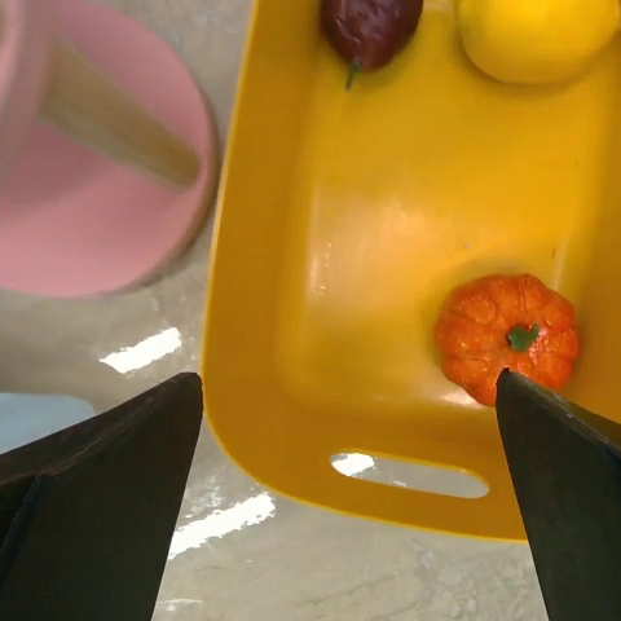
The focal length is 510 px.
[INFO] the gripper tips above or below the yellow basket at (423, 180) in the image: below
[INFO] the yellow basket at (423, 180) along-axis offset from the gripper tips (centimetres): 19.2
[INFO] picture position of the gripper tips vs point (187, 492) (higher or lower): higher
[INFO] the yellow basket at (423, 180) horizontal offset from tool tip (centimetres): 4.7 to the right
